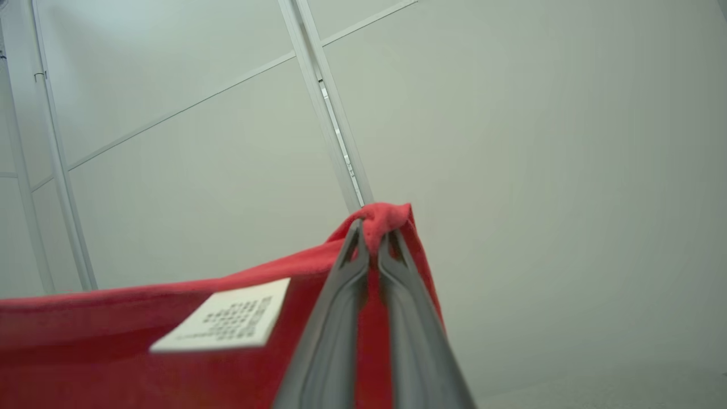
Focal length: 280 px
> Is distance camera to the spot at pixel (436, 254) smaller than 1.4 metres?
yes
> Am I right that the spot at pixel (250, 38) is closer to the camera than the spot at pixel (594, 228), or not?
no
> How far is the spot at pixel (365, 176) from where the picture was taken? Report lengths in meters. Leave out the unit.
0.678
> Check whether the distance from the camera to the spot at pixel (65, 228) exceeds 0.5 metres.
yes
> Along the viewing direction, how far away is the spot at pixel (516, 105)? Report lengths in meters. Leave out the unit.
0.610
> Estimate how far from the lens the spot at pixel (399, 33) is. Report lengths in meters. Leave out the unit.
0.662
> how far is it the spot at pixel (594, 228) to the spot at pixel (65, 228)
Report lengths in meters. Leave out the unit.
1.441
